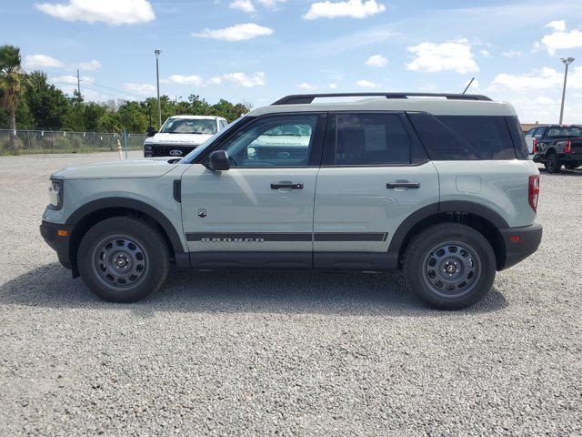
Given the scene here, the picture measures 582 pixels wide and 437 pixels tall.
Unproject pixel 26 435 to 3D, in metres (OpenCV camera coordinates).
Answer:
(-1.39, 1.14, 2.64)

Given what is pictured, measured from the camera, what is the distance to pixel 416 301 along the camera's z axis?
4820 mm

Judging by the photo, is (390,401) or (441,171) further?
(441,171)

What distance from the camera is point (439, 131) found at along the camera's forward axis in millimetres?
4570

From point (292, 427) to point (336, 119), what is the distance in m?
2.81

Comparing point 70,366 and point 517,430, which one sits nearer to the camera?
point 517,430

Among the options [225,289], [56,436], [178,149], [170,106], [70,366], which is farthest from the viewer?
[170,106]

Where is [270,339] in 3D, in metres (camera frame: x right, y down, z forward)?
(-0.16, 0.93, 3.89)

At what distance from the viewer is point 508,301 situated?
483 cm

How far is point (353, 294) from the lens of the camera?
5.01m

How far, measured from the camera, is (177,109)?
66812 millimetres

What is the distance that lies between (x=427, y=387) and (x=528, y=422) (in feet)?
1.96

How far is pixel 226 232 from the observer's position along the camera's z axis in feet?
14.9

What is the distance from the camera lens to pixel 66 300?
15.6 feet

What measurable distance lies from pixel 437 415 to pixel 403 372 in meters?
0.51

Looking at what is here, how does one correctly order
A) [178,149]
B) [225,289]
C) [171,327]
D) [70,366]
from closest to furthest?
[70,366], [171,327], [225,289], [178,149]

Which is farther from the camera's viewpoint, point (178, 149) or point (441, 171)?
point (178, 149)

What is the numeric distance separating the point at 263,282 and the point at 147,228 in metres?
1.40

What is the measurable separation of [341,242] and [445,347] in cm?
128

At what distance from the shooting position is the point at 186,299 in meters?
4.80

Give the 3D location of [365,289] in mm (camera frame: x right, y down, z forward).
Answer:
(766, 728, 5199)

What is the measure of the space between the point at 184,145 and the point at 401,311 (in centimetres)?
944

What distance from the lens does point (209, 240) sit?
457 centimetres
